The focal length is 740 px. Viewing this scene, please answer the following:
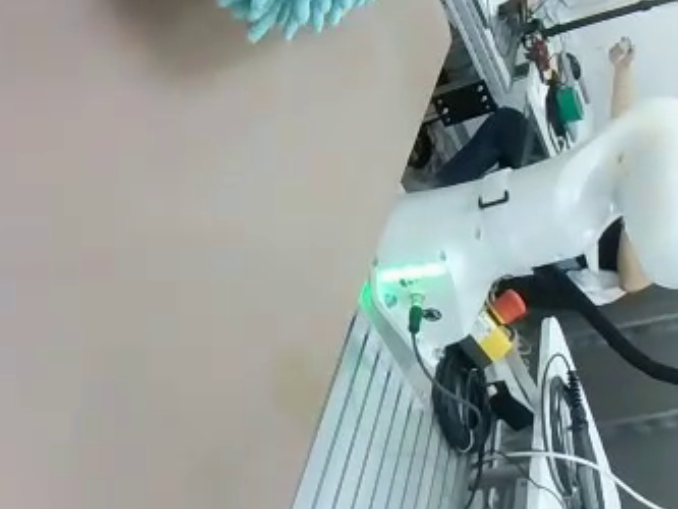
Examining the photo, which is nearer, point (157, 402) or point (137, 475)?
point (137, 475)

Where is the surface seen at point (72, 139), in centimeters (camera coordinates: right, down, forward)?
(-11.4, -5.1, 30.2)

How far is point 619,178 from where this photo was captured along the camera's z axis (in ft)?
2.397

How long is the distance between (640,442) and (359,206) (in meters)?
2.871

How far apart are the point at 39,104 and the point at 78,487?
0.509 feet

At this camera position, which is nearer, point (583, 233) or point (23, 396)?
point (23, 396)

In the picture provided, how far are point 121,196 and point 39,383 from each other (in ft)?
0.323

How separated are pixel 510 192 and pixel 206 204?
0.455 m

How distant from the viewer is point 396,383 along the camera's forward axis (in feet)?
2.736

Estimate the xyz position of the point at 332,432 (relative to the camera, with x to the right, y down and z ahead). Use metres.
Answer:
(-0.006, 0.170, 0.694)

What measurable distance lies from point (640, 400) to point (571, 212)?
2711 mm

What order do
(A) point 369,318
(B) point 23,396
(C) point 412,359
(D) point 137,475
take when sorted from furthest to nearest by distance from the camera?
(C) point 412,359 → (A) point 369,318 → (D) point 137,475 → (B) point 23,396

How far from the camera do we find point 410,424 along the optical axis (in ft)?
2.781

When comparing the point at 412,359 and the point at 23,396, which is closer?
the point at 23,396

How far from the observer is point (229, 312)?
14.60 inches

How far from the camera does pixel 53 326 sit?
27.1 cm

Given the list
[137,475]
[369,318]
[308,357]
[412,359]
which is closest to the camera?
[137,475]

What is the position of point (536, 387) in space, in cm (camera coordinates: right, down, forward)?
(31.0, 20.5, 111.8)

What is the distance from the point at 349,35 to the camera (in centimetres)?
58.8

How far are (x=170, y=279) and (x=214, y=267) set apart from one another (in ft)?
0.117

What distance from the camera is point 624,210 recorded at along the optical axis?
71.5 centimetres

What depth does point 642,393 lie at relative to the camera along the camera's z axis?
311.9 cm

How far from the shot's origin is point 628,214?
27.88 inches
